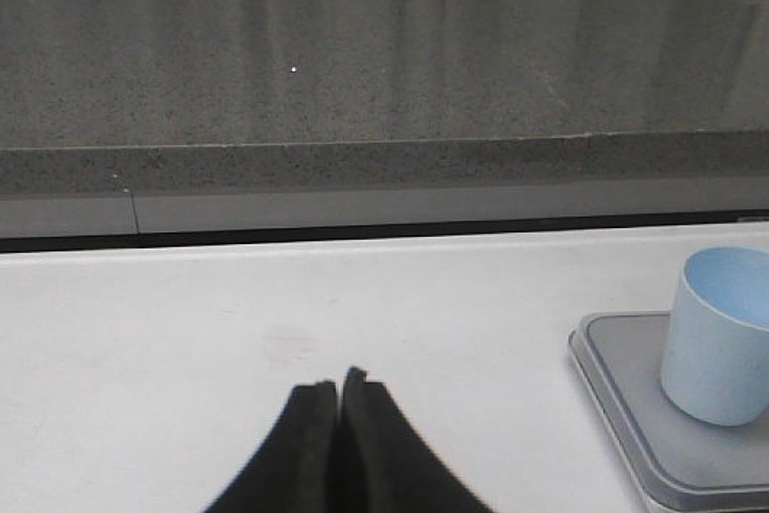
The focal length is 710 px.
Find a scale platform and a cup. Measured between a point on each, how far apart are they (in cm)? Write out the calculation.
Scale platform: pixel (718, 486), depth ≈ 37.9 cm
Cup: pixel (731, 355), depth ≈ 37.4 cm
Offset in the image plane ≈ 7.0 cm
Depth offset = 37.9 − 37.4 = 0.5 cm
Distance = √(offset in the image plane² + depth offset²) = √(7.0² + 0.5²) = 7.0 cm
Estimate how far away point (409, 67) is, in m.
0.692
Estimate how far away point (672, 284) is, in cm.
57.9
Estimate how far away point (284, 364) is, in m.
0.497
